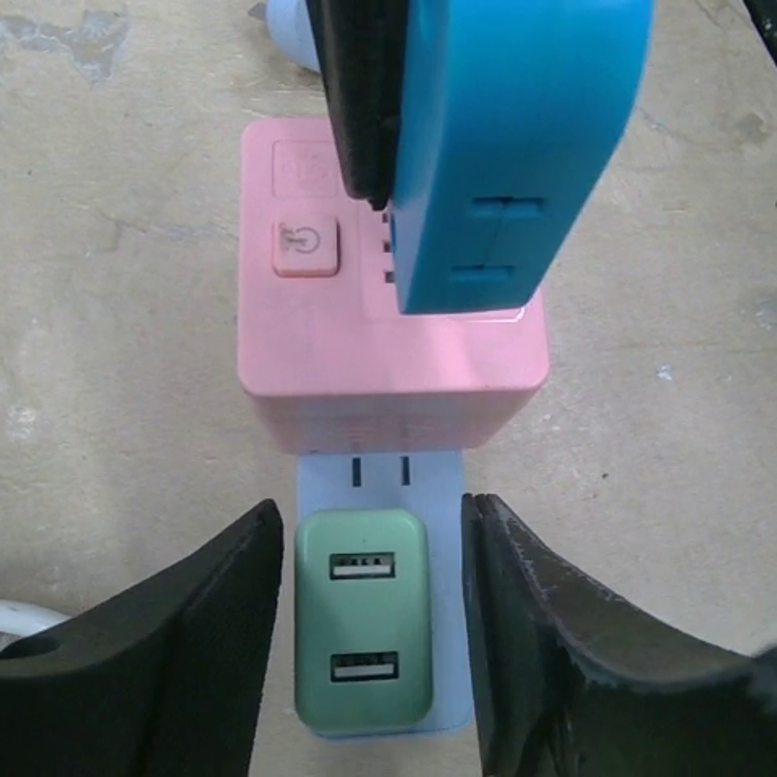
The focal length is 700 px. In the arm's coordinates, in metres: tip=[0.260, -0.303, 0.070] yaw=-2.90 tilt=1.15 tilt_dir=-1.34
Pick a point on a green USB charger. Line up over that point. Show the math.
Green USB charger: pixel (363, 586)
Where the gripper would land: (381, 508)
Gap right in the image ≈ -0.003 m
Gap up in the image ≈ -0.017 m
Image right, in the arm's axes = (cos(yaw), sin(yaw)) = (cos(-2.90), sin(-2.90)) = (-0.971, -0.239)
Image up, in the arm's axes = (-sin(yaw), cos(yaw)) = (0.239, -0.971)
Move = gap right * image right + gap up * image up = -0.003 * (-0.971, -0.239) + (-0.017) * (0.239, -0.971) = (-0.001, 0.017) m
Goal = tip + move = (0.260, -0.303) + (-0.001, 0.017) = (0.259, -0.286) m
Length of the move = sqrt((-0.001)^2 + 0.017^2) = 0.017 m
Lined up to begin with (within 0.02 m)? 0.017 < 0.02, so yes
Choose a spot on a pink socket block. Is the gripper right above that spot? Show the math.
Pink socket block: pixel (371, 379)
Where the gripper would land: (381, 508)
Gap right in the image ≈ -0.002 m
Gap up in the image ≈ 0.020 m
Image right, in the arm's axes = (cos(yaw), sin(yaw)) = (cos(-2.90), sin(-2.90)) = (-0.971, -0.239)
Image up, in the arm's axes = (-sin(yaw), cos(yaw)) = (0.239, -0.971)
Move = gap right * image right + gap up * image up = -0.002 * (-0.971, -0.239) + 0.020 * (0.239, -0.971) = (0.007, -0.019) m
Goal = tip + move = (0.260, -0.303) + (0.007, -0.019) = (0.267, -0.322) m
Length of the move = sqrt(0.007^2 + (-0.019)^2) = 0.02025 m
Lined up (within 0.02 m)? 0.02025 >= 0.02, so no
